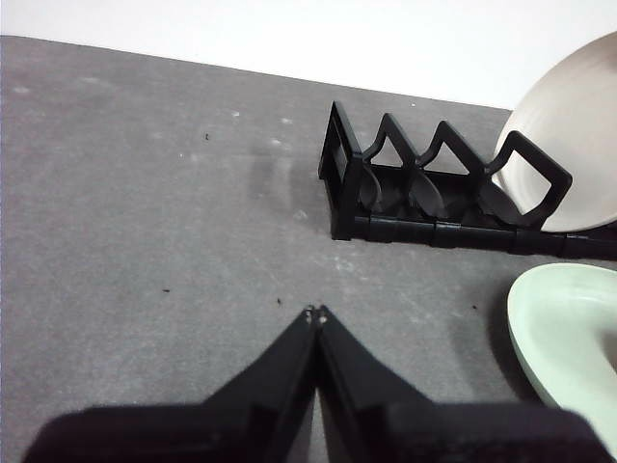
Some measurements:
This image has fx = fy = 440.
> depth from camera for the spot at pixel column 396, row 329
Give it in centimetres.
The depth is 29.2cm.
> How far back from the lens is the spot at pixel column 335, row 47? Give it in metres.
Approximately 0.699m.
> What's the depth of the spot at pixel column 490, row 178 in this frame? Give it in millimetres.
It's 460mm away.
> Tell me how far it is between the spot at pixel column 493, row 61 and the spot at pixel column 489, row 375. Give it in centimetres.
Close to 62.4cm.
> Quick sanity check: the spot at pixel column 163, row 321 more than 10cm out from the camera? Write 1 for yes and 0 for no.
1
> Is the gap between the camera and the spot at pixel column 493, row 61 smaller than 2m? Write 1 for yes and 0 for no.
1
